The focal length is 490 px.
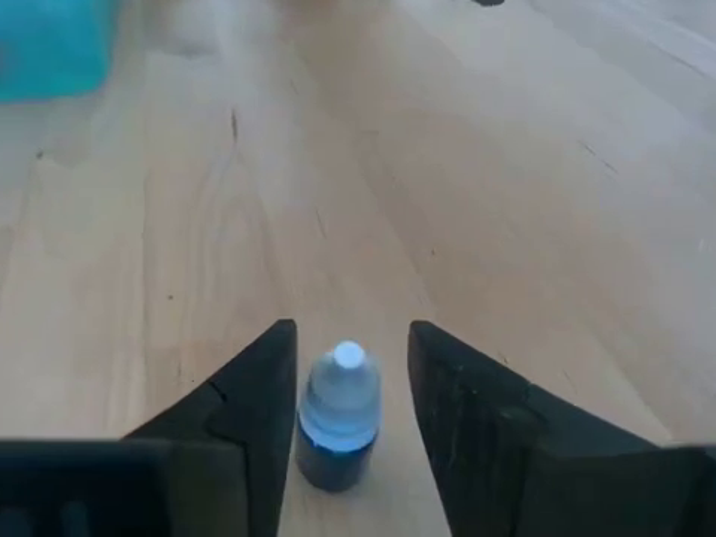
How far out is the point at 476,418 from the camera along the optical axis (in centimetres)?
7.4

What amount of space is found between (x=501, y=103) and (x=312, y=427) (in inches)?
8.92

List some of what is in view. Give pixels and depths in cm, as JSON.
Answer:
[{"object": "small dark blue bottle", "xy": [336, 410], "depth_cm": 9.7}]

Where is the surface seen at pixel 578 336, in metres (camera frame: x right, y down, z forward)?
(0.071, 0.022, 0.165)

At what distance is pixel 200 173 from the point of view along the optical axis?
0.204m

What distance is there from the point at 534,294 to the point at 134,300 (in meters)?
0.137

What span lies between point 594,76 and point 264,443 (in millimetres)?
315

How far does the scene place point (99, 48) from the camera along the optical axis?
0.774ft

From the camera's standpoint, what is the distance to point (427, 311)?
6.50 inches

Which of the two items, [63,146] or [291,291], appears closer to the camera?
[291,291]

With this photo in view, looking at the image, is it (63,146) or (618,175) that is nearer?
(63,146)

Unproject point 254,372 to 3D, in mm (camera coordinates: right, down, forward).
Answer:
(-17, 17, 77)

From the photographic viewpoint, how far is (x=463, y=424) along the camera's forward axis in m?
0.079

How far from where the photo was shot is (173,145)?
21.6 centimetres

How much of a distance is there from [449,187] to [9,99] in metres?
0.222

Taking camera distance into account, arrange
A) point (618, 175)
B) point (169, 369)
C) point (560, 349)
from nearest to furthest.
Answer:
point (169, 369) → point (560, 349) → point (618, 175)

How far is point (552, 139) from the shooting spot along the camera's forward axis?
0.249 meters

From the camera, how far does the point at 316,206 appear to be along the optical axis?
0.645ft
